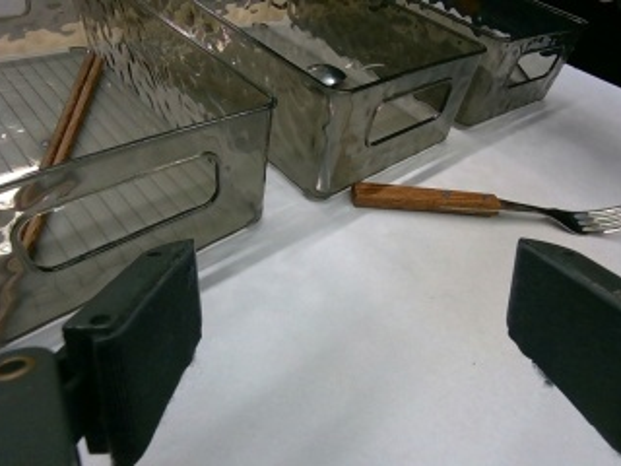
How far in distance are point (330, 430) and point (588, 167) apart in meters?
0.320

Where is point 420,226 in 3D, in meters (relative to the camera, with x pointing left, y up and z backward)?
(-0.070, 0.004, -0.265)

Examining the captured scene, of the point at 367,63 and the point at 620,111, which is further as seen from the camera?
the point at 620,111

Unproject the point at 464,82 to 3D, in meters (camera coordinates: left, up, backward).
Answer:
(-0.111, 0.108, -0.298)

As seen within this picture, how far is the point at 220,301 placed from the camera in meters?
0.205

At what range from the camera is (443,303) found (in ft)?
0.733

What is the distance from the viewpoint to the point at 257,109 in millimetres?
189

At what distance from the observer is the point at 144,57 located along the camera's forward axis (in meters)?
0.282

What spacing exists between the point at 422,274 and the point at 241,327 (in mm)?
105

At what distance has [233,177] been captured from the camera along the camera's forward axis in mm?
207

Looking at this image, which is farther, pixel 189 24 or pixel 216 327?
pixel 189 24

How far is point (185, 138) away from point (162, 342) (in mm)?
113

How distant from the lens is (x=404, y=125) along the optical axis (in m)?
0.349

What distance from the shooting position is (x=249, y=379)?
0.179 m

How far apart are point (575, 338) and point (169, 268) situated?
79 millimetres

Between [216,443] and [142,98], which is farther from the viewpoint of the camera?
[142,98]

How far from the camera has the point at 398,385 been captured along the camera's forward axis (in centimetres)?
18.7

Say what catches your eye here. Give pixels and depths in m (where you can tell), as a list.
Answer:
- wood-handled fork (495, 204): 0.274 m
- spoon (328, 72)
